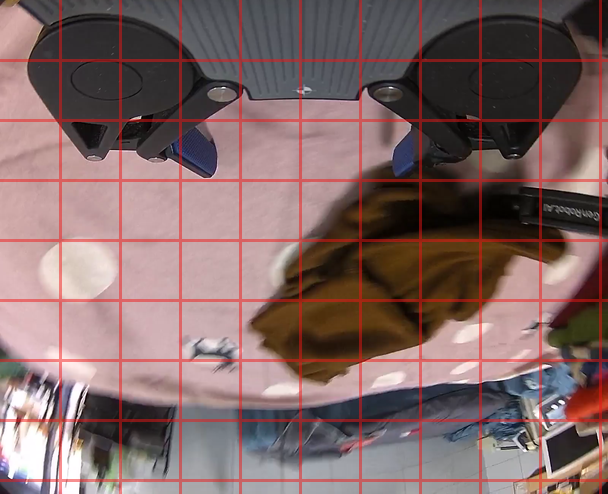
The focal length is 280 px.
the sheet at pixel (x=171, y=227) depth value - 0.19 metres.
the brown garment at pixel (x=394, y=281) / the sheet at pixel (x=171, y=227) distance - 0.17 metres.
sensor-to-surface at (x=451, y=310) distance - 0.22 metres.
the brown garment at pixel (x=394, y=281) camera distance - 0.20 metres.
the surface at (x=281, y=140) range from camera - 0.16 metres.
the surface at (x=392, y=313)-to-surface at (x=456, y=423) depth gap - 1.05 metres.
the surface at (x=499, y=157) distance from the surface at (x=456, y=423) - 1.74 metres.
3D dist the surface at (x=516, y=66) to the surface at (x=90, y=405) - 1.12 metres.
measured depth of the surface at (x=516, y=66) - 0.04 metres.
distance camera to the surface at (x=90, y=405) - 0.64 metres.
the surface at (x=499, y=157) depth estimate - 0.17 metres.
